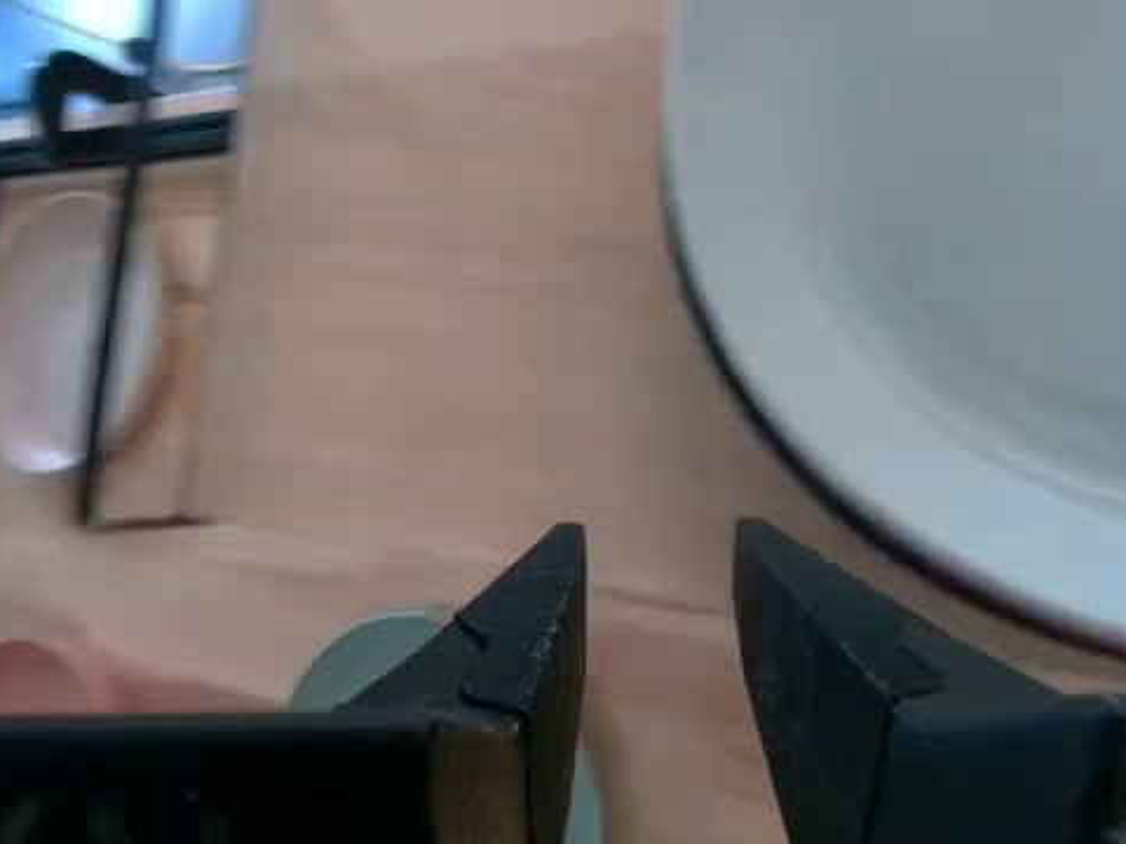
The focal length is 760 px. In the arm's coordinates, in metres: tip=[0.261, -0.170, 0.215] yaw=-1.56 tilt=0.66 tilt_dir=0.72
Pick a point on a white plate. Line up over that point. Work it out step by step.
White plate: at (1000, 184)
Going straight down, the gripper lands at: (782, 541)
Gap right in the picture ≈ 0.049 m
Gap up in the picture ≈ 0.068 m
Picture right, in the arm's axes = (cos(yaw), sin(yaw)) = (cos(-1.56), sin(-1.56)) = (0.011, -1.000)
Picture up, in the arm's axes = (-sin(yaw), cos(yaw)) = (1.000, 0.011)
Move = gap right * picture right + gap up * picture up = 0.049 * (0.011, -1.000) + 0.068 * (1.000, 0.011) = (0.069, -0.048) m
Goal = tip + move = (0.261, -0.170) + (0.069, -0.048) = (0.330, -0.218) m
Distance to move = sqrt(0.069^2 + (-0.048)^2) = 0.084 m
Already lined up (within 0.02 m)? 0.084 >= 0.02, so no
